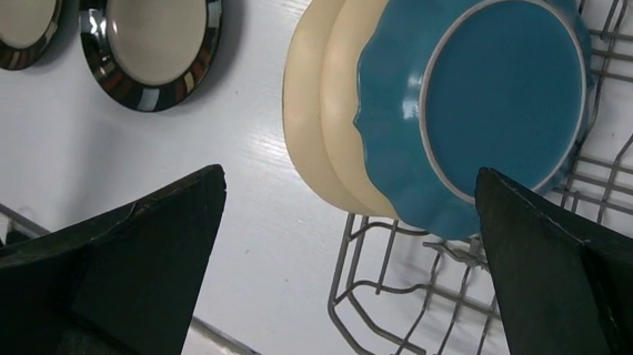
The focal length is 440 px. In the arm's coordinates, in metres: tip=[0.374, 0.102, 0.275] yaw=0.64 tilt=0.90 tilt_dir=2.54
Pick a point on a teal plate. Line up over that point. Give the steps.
Teal plate: at (474, 79)
Spot straight below the gripper: (438, 143)
Error right in the image ≈ 0.018 m
Error up in the image ≈ 0.040 m
Image right, in the arm's axes = (cos(yaw), sin(yaw)) = (cos(0.64), sin(0.64)) = (0.802, 0.597)
Image up, in the arm's axes = (-sin(yaw), cos(yaw)) = (-0.597, 0.802)
Move = error right * image right + error up * image up = 0.018 * (0.802, 0.597) + 0.040 * (-0.597, 0.802) = (-0.009, 0.043) m
Goal = tip + move = (0.374, 0.102) + (-0.009, 0.043) = (0.365, 0.145) m
Length of the move = sqrt((-0.009)^2 + 0.043^2) = 0.044 m
Lined up already (within 0.02 m)? 0.044 >= 0.02, so no
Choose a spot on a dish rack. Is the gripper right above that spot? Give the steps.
Dish rack: at (413, 295)
Spot straight below the gripper: (438, 143)
Error right in the image ≈ -0.054 m
Error up in the image ≈ -0.160 m
Image right, in the arm's axes = (cos(yaw), sin(yaw)) = (cos(0.64), sin(0.64)) = (0.802, 0.597)
Image up, in the arm's axes = (-sin(yaw), cos(yaw)) = (-0.597, 0.802)
Move = error right * image right + error up * image up = -0.054 * (0.802, 0.597) + (-0.160) * (-0.597, 0.802) = (0.052, -0.161) m
Goal = tip + move = (0.374, 0.102) + (0.052, -0.161) = (0.426, -0.059) m
Length of the move = sqrt(0.052^2 + (-0.161)^2) = 0.169 m
Lined up (within 0.02 m)? 0.169 >= 0.02, so no
